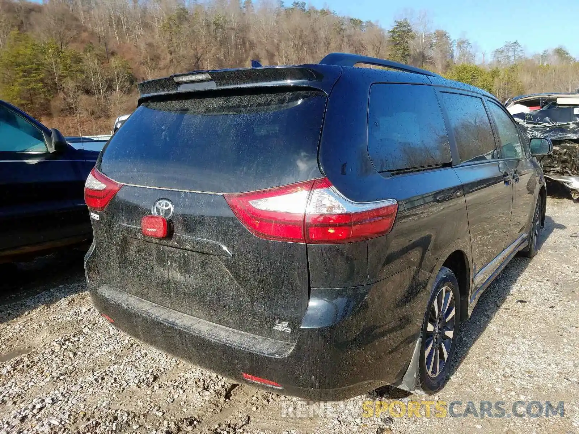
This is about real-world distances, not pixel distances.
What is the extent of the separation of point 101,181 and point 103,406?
126cm

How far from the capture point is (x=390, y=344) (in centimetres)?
188

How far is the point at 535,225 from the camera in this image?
478cm

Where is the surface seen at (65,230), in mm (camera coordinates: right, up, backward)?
(-2120, -125, -3996)

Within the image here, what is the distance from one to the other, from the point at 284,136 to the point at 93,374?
2018 mm

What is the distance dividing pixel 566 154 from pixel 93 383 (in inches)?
338

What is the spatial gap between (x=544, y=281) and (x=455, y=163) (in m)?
2.42

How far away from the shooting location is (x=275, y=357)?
5.55 ft

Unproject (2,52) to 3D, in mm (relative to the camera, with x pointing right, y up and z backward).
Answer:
(-39356, 22542, -57812)

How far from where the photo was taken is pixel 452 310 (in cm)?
255

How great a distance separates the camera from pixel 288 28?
79.0m

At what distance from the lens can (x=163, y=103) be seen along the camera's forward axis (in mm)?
2299

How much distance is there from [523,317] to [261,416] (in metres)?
2.37

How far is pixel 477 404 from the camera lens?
2398 mm

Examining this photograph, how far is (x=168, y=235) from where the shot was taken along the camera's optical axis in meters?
1.92

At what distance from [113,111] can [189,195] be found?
58444 millimetres

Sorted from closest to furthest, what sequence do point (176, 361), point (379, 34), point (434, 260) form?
1. point (434, 260)
2. point (176, 361)
3. point (379, 34)

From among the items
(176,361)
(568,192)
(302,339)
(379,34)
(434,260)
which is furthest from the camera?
(379,34)

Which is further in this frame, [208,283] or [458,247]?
[458,247]

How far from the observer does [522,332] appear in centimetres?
319

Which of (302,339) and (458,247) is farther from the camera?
(458,247)

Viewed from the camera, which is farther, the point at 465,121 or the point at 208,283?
the point at 465,121

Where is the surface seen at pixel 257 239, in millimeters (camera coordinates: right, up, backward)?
(-129, -91, -1699)
